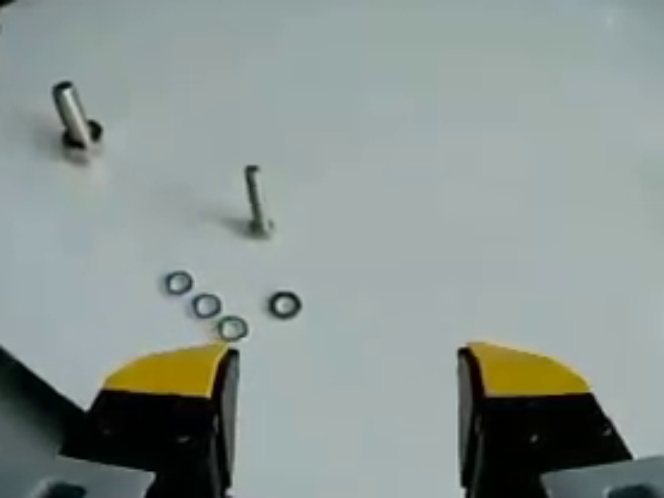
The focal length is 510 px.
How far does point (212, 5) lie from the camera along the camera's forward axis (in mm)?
493

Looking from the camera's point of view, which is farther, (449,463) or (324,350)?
(324,350)

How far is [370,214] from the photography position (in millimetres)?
334

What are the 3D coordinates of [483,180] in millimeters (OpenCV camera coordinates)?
(108, -46, 350)

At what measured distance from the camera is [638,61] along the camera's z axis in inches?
17.34

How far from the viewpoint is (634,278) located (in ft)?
0.982

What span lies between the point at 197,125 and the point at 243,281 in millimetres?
148

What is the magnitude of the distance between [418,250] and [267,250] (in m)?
0.094

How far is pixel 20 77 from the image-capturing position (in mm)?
427

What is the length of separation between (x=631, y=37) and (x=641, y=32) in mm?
25

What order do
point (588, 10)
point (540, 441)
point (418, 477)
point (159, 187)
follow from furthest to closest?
point (588, 10)
point (159, 187)
point (418, 477)
point (540, 441)

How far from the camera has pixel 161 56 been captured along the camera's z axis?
43.9 centimetres

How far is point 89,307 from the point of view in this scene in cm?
29.3

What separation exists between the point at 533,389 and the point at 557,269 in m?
0.245

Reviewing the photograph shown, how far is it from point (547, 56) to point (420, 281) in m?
0.290

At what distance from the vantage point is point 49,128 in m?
0.383

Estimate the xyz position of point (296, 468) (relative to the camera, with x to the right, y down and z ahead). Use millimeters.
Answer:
(-18, 114, 244)

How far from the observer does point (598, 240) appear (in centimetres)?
31.8

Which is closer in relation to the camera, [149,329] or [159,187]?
[149,329]

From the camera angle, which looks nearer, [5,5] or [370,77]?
[370,77]

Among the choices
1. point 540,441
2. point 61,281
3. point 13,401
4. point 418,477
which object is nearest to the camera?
point 540,441

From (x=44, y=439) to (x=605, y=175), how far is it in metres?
0.425

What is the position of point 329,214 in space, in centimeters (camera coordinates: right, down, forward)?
(-0.1, -2.3, 33.5)
